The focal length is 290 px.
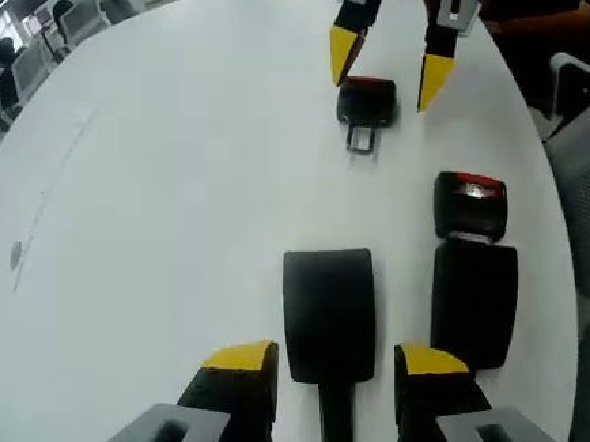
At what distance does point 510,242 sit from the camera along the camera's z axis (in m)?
0.162

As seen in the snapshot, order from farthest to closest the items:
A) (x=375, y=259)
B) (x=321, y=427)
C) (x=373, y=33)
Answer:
(x=373, y=33), (x=375, y=259), (x=321, y=427)

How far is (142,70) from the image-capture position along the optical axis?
1.081 feet

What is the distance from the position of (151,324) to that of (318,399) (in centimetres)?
11.8

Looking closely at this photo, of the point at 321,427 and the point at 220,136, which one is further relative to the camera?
the point at 220,136

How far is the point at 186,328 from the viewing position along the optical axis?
0.555 ft

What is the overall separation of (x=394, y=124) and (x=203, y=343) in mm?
218

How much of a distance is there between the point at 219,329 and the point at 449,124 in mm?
240

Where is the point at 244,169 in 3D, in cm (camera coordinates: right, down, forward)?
(-4.0, -3.9, 21.8)

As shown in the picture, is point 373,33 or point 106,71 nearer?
point 373,33

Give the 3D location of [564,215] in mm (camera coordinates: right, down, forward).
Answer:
(238, 0, 173)

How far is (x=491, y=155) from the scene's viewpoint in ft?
0.637

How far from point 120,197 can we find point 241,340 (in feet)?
0.547

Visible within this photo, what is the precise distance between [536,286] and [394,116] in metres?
0.179

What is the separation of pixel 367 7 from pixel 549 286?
0.797 ft

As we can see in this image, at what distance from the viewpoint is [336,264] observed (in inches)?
6.00

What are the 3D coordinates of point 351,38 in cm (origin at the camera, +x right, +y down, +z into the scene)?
(3.8, -13.1, 17.5)

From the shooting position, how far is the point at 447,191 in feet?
0.531

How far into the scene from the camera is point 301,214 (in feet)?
0.639

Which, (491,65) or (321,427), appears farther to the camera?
(491,65)

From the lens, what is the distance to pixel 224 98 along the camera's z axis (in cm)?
26.2

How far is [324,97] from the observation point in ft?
0.800

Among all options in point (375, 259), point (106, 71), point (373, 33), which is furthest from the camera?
point (106, 71)
